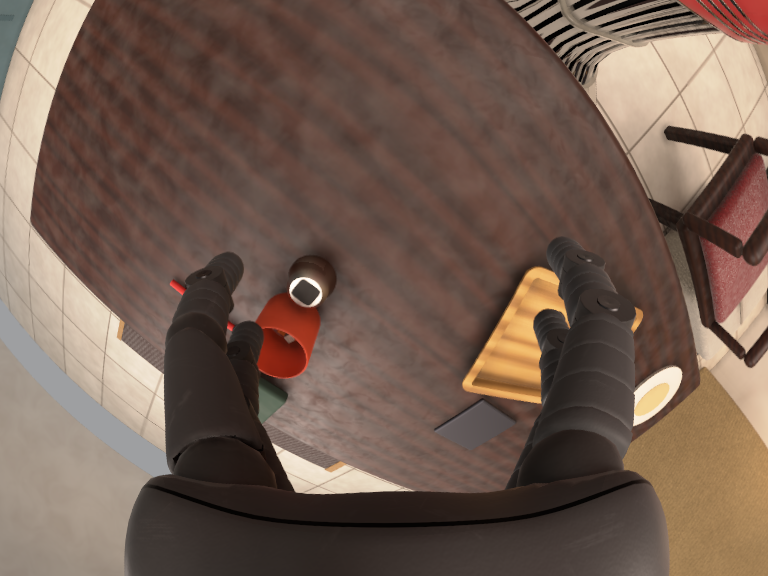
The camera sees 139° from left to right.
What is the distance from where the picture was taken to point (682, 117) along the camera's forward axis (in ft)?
2.824

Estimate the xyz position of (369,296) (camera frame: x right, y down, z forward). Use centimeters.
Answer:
(-2.1, 1.2, 45.7)

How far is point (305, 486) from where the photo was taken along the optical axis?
2.273 meters

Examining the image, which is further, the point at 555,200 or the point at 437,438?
the point at 437,438

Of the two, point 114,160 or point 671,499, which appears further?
point 671,499

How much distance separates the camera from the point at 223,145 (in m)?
0.352

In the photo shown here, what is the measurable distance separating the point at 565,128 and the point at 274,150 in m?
0.379

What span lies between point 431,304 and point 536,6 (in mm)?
769

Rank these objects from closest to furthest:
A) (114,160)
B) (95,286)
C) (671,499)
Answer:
(114,160) → (95,286) → (671,499)

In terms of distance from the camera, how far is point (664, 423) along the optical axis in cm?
167.9

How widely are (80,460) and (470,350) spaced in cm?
439.4

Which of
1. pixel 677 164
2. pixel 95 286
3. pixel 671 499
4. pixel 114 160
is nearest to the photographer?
pixel 114 160

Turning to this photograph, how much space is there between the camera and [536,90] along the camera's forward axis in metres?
0.310

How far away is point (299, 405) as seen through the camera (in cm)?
58.0

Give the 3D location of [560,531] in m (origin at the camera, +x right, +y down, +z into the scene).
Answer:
(0.019, 0.027, 0.024)

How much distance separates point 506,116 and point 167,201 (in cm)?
48.8

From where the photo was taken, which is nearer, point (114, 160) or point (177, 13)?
point (177, 13)

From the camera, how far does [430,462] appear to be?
67.4 centimetres

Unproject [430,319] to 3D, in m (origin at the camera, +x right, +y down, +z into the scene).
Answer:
(0.070, 0.048, 0.474)

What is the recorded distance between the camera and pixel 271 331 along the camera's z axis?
482 millimetres

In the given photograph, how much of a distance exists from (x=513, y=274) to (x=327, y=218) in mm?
274

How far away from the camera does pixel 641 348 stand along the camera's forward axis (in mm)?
506

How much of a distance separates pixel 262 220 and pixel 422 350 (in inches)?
12.41
